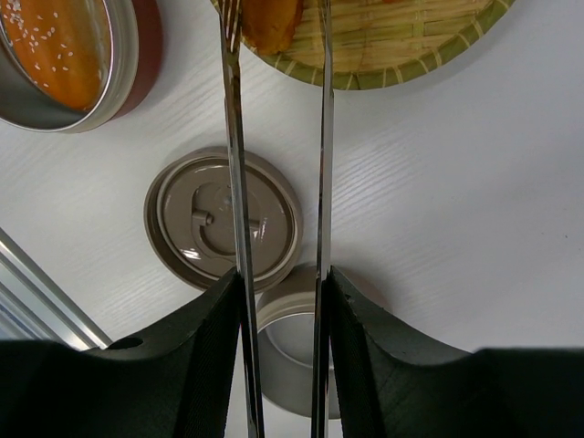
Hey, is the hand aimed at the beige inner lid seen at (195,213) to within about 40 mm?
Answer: no
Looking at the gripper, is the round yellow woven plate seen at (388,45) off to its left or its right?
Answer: right
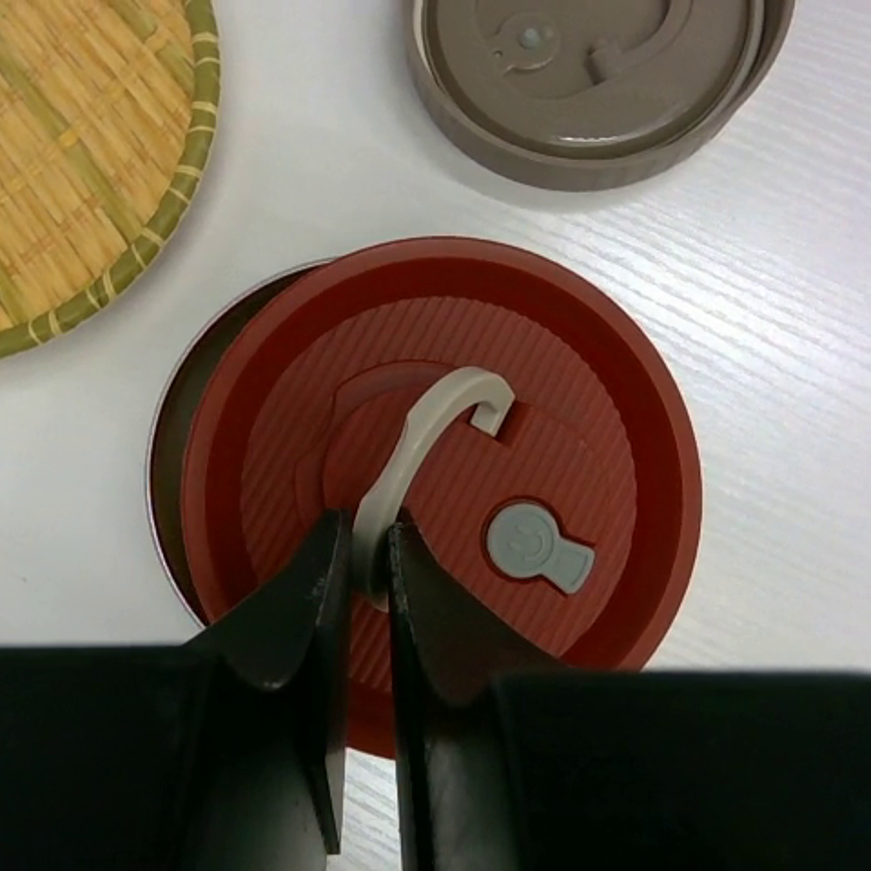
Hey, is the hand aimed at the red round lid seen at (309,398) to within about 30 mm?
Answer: yes
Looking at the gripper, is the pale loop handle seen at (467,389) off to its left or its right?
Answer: right
